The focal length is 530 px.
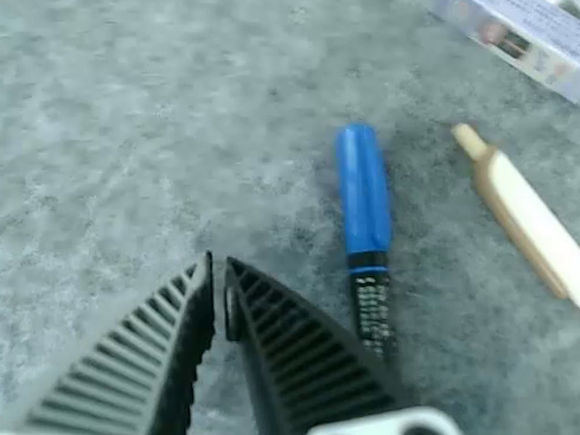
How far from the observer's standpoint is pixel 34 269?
0.171 meters

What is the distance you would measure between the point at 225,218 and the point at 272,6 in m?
0.085

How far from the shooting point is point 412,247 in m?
0.174

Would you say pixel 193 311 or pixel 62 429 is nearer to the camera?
pixel 62 429

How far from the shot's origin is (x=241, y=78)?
19.1 centimetres

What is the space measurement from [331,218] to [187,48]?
83 mm

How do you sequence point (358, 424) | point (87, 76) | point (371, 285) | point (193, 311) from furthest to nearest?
point (87, 76) > point (371, 285) > point (193, 311) > point (358, 424)

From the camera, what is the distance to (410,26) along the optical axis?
19.8 centimetres

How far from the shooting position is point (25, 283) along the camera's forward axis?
170 millimetres

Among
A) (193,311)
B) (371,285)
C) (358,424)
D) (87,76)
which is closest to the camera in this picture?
(358,424)

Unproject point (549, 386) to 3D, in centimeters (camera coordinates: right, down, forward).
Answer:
(7.7, 5.0, 16.4)

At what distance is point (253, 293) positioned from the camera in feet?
0.406

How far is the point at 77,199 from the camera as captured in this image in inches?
6.98

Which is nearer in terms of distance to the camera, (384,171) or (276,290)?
(276,290)

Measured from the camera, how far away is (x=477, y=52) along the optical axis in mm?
196

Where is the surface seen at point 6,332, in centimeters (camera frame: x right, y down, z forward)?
(-8.9, 3.6, 16.6)

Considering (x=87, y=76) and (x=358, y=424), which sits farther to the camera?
(x=87, y=76)

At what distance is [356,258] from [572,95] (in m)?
0.101

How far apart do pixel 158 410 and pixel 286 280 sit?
0.087 m

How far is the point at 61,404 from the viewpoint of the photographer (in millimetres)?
86

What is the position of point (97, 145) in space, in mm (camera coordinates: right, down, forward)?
(-67, -25, 183)

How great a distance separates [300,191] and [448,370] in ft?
0.235

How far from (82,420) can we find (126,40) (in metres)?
0.151
